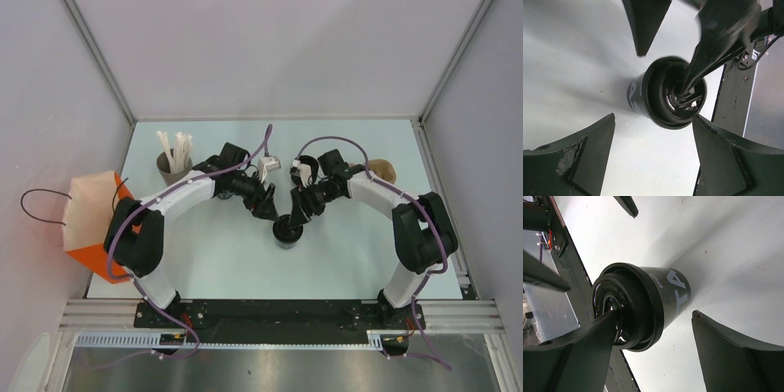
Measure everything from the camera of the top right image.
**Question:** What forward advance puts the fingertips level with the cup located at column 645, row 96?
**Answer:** 1.2 inches

